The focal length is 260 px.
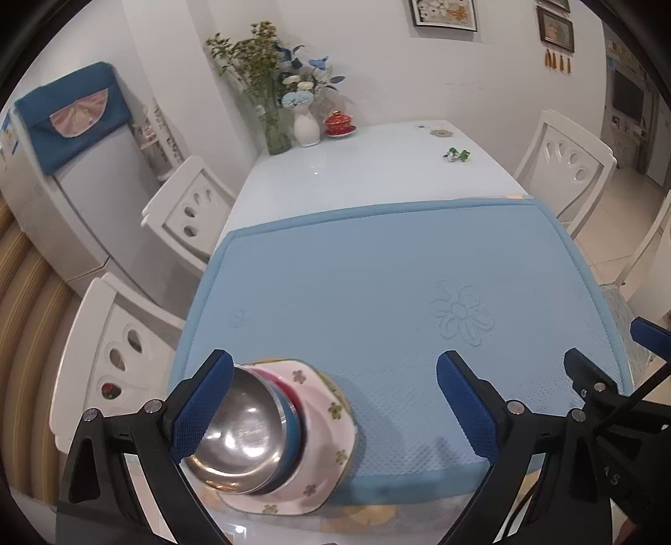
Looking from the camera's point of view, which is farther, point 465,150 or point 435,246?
point 465,150

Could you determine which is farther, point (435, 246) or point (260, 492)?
point (435, 246)

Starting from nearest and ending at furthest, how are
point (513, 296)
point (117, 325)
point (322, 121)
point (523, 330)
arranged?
1. point (523, 330)
2. point (513, 296)
3. point (117, 325)
4. point (322, 121)

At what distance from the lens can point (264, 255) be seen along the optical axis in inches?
18.93

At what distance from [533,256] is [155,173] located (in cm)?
139.3

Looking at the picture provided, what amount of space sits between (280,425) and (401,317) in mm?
222

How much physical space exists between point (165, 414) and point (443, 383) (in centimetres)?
11.1

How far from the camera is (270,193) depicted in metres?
0.660

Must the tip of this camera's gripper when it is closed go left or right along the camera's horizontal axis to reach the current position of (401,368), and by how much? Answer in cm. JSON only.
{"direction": "right", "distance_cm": 8.4}

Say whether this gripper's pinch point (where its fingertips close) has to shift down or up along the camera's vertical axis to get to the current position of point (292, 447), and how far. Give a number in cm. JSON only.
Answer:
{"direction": "down", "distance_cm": 9.3}

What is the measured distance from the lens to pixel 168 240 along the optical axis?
1.663 feet

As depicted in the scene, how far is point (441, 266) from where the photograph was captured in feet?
1.249

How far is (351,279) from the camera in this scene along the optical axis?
15.86 inches

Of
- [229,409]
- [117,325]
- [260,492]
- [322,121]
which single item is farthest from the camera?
[322,121]

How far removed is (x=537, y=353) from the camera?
25.5cm

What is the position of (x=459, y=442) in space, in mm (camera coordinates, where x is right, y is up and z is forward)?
(142, -183, 221)

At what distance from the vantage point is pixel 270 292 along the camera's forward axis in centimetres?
41.9

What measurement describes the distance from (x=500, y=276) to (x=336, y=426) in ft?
1.056

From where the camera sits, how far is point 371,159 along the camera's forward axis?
2.217 feet

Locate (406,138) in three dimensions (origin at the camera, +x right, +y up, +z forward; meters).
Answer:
(0.243, 0.472, 0.747)

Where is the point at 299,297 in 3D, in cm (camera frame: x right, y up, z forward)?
(-5.4, -2.7, 40.2)

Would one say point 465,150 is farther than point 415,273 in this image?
Yes

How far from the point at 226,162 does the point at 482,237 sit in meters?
0.833

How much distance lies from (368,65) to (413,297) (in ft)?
2.838

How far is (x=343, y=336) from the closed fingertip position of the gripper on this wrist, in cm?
21.7

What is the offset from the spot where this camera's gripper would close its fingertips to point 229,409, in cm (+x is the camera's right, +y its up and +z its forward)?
(-9.7, -8.7, 7.5)

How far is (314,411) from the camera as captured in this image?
0.258 meters
